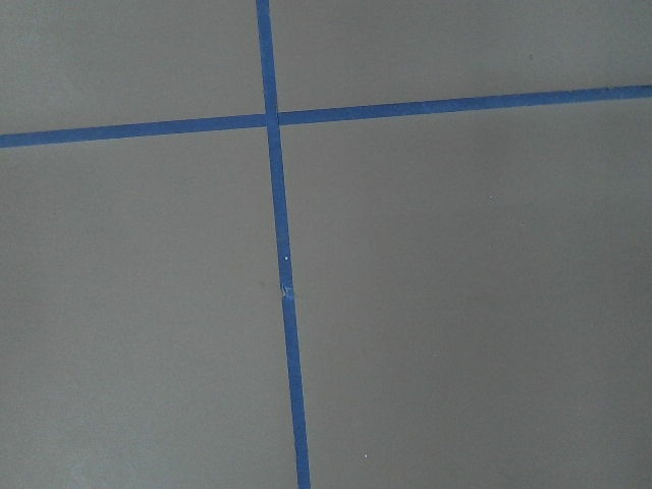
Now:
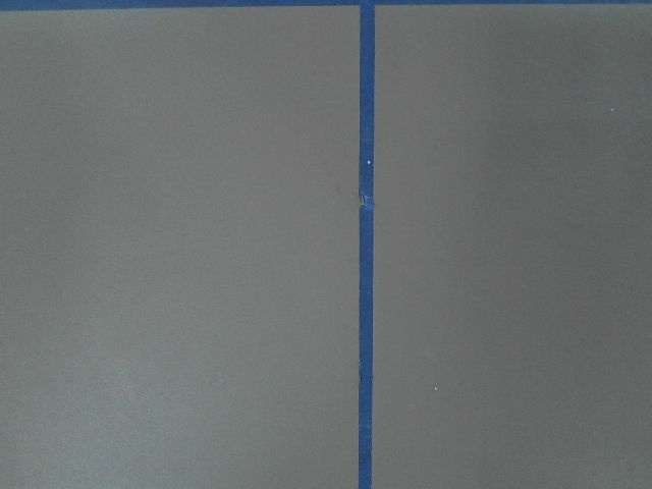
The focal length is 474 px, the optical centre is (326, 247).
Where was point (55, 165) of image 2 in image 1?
[5, 282]
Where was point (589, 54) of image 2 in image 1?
[466, 153]
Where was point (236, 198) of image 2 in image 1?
[171, 298]
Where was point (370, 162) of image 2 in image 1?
[287, 258]
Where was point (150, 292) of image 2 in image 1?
[97, 390]
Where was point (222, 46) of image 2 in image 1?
[150, 168]
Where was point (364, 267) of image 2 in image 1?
[290, 351]
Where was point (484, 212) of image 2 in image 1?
[391, 293]
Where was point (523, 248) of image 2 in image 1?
[429, 322]
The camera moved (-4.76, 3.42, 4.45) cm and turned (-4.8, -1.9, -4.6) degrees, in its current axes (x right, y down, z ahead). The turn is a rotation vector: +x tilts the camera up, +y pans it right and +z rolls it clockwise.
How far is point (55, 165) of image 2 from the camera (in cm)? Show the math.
Match in image 1: (5, 282)
Lens distortion: small
Without the rotation = (5, 282) rotated by (4.8, 1.9, 4.6) degrees = (27, 217)
Disparity in y = 217 - 165 = 52 px
Pixels from centre = 217 - 247 = -30 px
Depth = (focal length * move down - pixels from centre * move ahead) / disparity = (474 * 3.42 - (-30) * 4.45) / 52 = (1621.08 - (-133.5)) / 52 = 1754.58 / 52 = 33.7 cm
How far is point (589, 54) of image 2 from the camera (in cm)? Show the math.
Match in image 1: (466, 153)
Lens distortion: small
Without the rotation = (466, 153) rotated by (4.8, 1.9, 4.6) degrees = (495, 122)
Disparity in x = 495 - 589 = -94 px
Pixels from centre = 495 - 326 = 169 px
Depth = (focal length * move right - pixels from centre * move ahead) / disparity = (474 * (-4.76) - 169 * 4.45) / (-94) = (-2256.24 - 752.05) / (-94) = -3008.29 / (-94) = 32.0 cm
